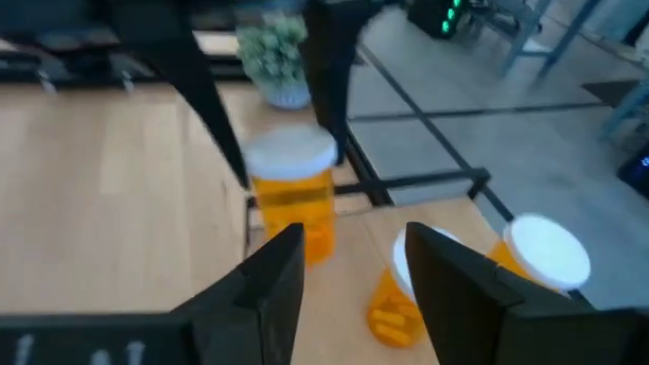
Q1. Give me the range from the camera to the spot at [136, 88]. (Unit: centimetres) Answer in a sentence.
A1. The depth of the spot at [136, 88] is 56.1 centimetres.

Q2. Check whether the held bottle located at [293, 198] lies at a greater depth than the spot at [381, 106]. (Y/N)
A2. N

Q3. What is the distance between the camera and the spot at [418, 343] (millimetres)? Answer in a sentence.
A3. Relative to the camera, the spot at [418, 343] sits at a depth of 207 millimetres.

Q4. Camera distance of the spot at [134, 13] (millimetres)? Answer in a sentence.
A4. Measured from the camera, the spot at [134, 13] is 130 millimetres away.

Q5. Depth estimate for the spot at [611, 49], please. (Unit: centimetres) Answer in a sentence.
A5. Measured from the camera, the spot at [611, 49] is 406.1 centimetres away.

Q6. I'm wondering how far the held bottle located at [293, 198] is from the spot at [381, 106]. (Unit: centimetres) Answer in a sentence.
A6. The real-world distance between the spot at [381, 106] and the held bottle located at [293, 198] is approximately 216.4 centimetres.

